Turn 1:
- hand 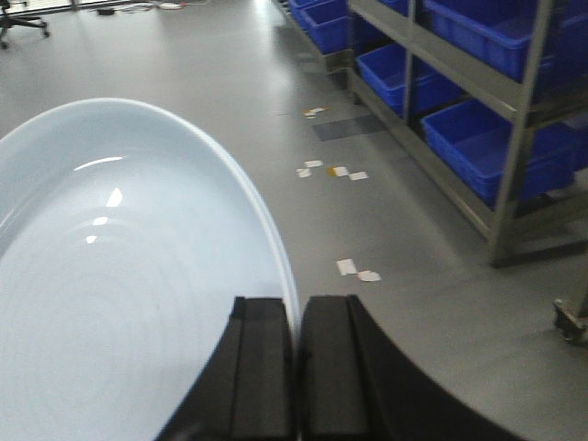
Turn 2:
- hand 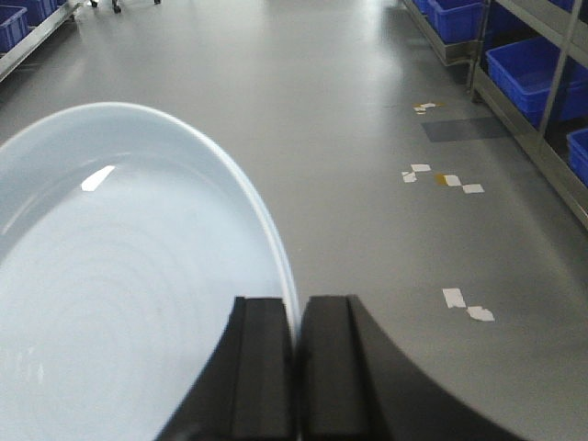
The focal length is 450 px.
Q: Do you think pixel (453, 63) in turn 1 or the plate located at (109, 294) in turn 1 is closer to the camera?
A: plate located at (109, 294) in turn 1
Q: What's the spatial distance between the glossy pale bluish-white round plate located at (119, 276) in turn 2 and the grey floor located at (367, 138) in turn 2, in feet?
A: 6.2
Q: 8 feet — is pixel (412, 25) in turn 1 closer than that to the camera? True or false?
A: True.
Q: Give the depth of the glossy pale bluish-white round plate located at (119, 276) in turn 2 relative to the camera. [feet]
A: 0.6
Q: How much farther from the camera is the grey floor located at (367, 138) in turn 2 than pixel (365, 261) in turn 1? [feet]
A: 1.7
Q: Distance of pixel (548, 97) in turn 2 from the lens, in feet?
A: 4.9
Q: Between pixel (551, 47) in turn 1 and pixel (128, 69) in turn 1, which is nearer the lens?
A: pixel (551, 47) in turn 1
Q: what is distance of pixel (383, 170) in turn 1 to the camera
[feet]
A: 6.3
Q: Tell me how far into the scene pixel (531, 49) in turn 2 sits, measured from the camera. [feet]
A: 6.3
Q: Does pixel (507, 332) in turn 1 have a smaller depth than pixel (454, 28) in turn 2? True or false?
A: True.
